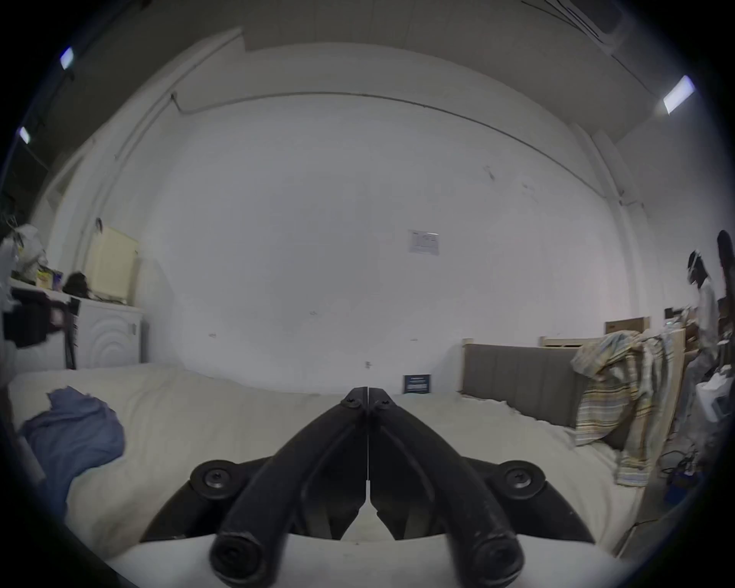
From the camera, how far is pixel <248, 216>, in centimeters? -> It's 126.2 centimeters away.
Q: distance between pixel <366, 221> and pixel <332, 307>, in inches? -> The distance is about 23.2 inches.
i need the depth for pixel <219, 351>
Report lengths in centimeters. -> I'd say 109.2 centimeters.
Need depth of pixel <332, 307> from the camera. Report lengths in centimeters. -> Its depth is about 123.3 centimeters.
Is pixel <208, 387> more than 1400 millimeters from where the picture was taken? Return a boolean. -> False
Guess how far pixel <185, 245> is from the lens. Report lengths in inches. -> Roughly 46.0 inches from the viewpoint.
